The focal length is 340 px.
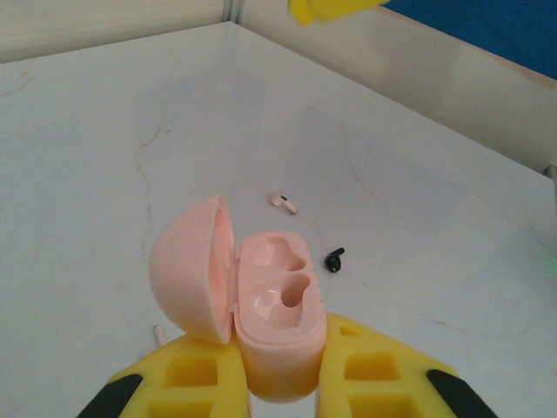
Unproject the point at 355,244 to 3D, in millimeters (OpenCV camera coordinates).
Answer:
(79, 38, 353)

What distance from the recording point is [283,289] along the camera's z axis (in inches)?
3.28

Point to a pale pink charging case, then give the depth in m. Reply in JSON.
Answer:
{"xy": [273, 305], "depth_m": 0.080}

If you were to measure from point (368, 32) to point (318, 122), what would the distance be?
0.289m

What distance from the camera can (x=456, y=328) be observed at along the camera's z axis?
308mm

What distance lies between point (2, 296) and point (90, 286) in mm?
53

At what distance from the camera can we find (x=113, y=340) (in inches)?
9.06

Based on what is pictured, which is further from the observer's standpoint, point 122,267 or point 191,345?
point 122,267

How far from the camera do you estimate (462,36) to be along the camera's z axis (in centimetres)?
59.8

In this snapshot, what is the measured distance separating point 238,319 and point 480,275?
1.222 feet

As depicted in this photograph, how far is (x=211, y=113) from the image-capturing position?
18.23 inches

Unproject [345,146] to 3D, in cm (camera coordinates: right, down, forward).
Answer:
(9.3, -8.6, 48.7)

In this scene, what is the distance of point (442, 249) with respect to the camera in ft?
1.248

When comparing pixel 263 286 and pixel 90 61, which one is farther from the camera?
pixel 90 61

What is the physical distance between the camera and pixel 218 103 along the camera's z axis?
48.8 centimetres

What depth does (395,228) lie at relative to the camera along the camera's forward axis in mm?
386

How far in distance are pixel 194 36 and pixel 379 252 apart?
0.536 meters
